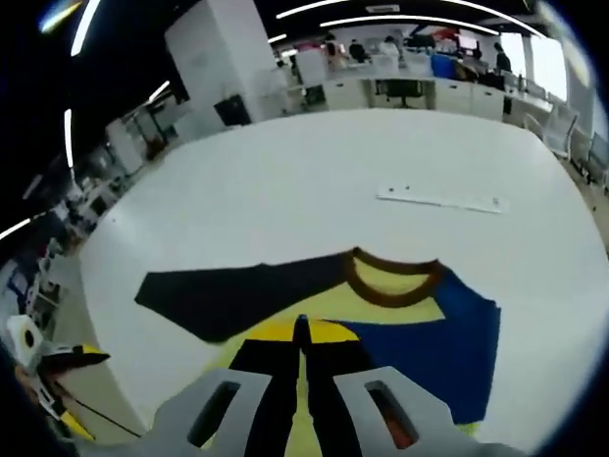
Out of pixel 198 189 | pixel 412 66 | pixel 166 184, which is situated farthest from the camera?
pixel 412 66

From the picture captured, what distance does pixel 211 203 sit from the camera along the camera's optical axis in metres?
0.528

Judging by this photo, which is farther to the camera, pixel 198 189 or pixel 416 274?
pixel 198 189

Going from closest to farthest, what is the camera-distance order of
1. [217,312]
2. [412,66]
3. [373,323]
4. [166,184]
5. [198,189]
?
[373,323], [217,312], [198,189], [166,184], [412,66]

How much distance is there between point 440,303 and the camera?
20.5 centimetres

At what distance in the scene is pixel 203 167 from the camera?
2.559 ft

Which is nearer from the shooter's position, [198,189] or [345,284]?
[345,284]

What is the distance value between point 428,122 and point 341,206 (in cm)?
53.3

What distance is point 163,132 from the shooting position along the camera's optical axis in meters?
4.965

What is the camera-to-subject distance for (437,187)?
0.346 metres

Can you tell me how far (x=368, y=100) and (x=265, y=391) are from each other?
8.713 feet

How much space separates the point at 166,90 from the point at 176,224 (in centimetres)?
658.5

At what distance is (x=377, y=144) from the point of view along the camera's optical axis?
20.39 inches

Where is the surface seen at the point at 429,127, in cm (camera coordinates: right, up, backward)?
(40.7, 32.7, -53.3)

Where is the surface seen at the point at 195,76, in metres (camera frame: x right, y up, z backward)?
(-1.543, 2.176, -2.067)

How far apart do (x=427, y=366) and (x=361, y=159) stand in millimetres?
455

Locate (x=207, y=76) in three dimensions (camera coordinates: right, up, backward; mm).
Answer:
(-1316, 2068, -2051)

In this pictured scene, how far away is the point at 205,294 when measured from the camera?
0.316 metres

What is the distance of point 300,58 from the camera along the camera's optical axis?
1.686 m

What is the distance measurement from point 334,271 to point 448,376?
0.693 ft

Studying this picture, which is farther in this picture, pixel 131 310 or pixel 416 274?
pixel 131 310

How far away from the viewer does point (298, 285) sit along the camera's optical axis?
0.287m

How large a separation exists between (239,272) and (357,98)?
86.16 inches
